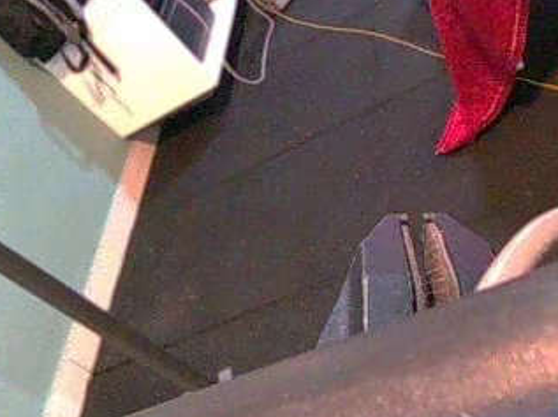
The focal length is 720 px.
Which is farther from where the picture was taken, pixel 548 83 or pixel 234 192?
pixel 234 192

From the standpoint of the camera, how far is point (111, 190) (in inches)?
72.87

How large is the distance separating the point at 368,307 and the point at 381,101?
151.3 cm

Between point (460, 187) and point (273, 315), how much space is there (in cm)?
42.8

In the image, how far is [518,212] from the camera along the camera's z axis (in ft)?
3.843

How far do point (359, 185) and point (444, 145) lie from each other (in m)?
0.197

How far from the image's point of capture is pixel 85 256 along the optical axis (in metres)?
1.712

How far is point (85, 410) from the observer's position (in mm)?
1542

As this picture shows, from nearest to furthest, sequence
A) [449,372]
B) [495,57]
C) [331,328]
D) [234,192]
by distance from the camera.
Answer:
[449,372] < [331,328] < [495,57] < [234,192]

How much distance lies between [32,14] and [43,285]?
1.253 metres

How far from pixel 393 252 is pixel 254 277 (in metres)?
1.389

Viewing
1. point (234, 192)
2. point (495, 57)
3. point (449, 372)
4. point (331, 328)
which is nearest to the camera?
point (449, 372)

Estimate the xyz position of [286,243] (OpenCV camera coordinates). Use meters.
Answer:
(0.018, 0.070, 1.473)

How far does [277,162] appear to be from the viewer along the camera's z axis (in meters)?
1.658

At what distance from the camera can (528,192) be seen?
1181 millimetres

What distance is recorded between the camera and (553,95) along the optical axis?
1257 mm

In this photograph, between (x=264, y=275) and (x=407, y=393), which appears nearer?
(x=407, y=393)

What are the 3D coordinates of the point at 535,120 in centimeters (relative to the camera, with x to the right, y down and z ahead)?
(47.3, -16.1, 125.5)

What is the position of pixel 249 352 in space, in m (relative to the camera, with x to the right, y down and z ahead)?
(-0.052, 0.267, 1.361)

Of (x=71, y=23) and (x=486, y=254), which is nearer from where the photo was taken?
(x=486, y=254)

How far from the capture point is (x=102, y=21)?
1707mm

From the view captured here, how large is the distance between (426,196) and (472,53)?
27.8cm

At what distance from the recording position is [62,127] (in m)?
1.774
